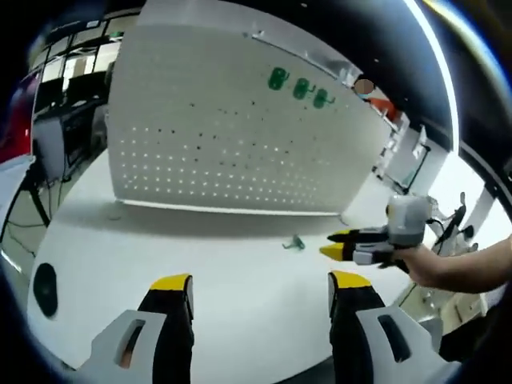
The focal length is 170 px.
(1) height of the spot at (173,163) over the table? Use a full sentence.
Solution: Measured up from the table, the spot at (173,163) is at 11.8 cm.
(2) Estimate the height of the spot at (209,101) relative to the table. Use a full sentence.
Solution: Measured up from the table, the spot at (209,101) is at 24.5 cm.
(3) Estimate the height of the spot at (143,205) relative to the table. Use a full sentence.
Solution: The spot at (143,205) is 0.0 cm above the table.
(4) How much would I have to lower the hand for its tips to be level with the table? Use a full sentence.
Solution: To bring its tips level with the table, the hand must descend 16.9 cm.
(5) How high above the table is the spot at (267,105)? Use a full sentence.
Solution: Measured up from the table, the spot at (267,105) is at 26.2 cm.
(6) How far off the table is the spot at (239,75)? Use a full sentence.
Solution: Relative to the table, the height of the spot at (239,75) is 30.2 cm.
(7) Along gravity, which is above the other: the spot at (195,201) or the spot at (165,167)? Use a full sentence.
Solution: The one that's higher is the spot at (165,167).
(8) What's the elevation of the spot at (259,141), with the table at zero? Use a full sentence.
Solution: The spot at (259,141) is 18.9 cm above the table.
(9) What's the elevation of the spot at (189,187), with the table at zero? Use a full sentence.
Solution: Measured up from the table, the spot at (189,187) is at 6.5 cm.
